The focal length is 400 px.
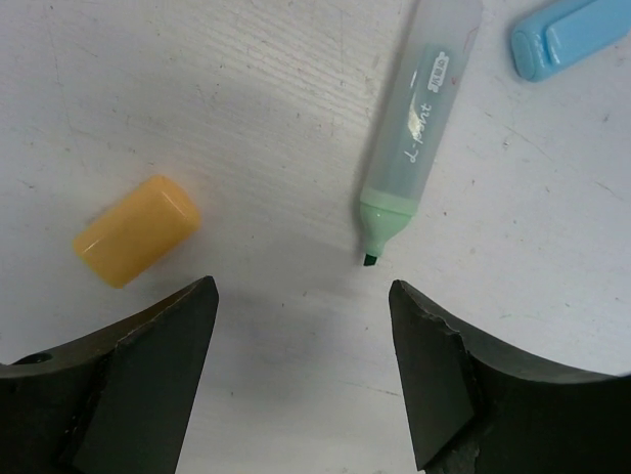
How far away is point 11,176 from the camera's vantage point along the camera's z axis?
5.45 inches

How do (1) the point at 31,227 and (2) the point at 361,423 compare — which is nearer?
(1) the point at 31,227

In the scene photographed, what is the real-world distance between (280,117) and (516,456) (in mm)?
125

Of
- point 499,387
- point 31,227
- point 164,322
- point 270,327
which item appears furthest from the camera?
point 270,327

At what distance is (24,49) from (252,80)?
7.2cm

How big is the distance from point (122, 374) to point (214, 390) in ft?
0.347

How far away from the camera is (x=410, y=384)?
11.8 cm

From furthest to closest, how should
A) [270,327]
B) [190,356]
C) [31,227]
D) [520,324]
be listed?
[520,324]
[270,327]
[31,227]
[190,356]

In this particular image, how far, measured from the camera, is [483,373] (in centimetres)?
6.9

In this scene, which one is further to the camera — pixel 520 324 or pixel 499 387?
pixel 520 324

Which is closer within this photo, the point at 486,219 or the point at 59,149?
the point at 59,149

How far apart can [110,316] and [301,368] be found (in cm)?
8.4

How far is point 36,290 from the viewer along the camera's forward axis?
0.151 metres

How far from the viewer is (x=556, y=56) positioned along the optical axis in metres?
0.144

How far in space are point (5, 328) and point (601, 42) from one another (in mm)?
248

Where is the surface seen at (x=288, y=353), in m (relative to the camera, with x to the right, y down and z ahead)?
(-0.012, 0.052, 0.179)

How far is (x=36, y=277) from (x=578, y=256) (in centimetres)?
23.7

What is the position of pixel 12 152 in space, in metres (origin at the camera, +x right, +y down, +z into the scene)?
(-0.103, -0.029, 0.136)

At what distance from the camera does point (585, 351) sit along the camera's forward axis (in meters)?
0.212

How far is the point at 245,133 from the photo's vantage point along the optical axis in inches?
5.82

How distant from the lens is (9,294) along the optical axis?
15.0cm

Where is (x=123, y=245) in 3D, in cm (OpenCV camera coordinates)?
(-6.6, 0.3, 13.7)

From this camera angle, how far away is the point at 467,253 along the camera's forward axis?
0.180 m
